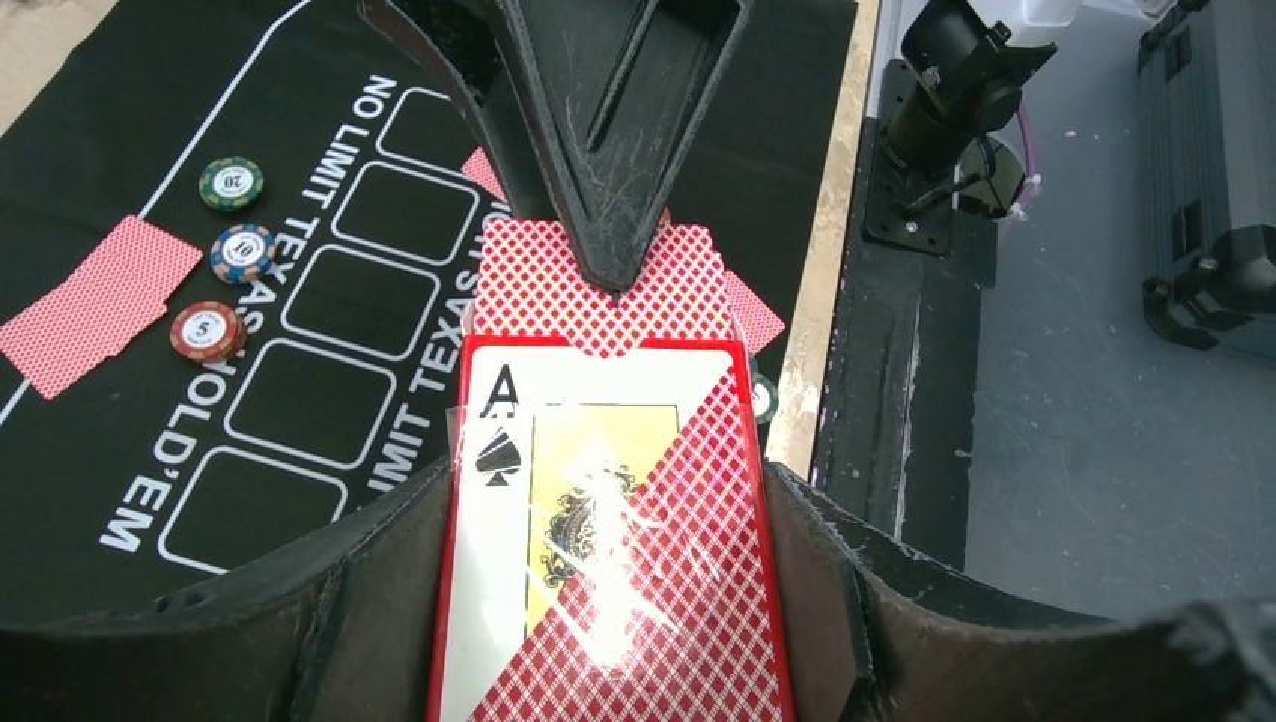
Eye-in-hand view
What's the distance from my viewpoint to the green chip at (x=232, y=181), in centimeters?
46 cm

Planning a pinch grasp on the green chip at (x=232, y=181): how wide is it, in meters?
0.04 m

